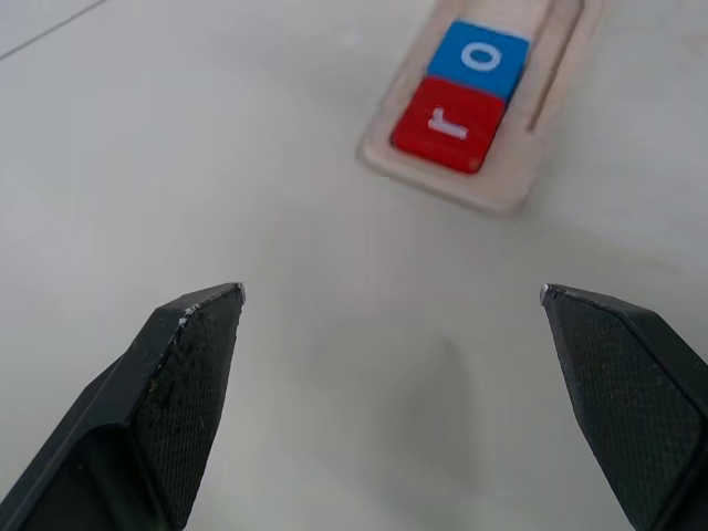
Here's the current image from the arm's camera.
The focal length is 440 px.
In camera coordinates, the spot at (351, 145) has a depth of 15.2cm.
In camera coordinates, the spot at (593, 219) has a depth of 13.8cm.
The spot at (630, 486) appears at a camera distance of 6.9cm.
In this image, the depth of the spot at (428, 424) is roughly 11.6cm.
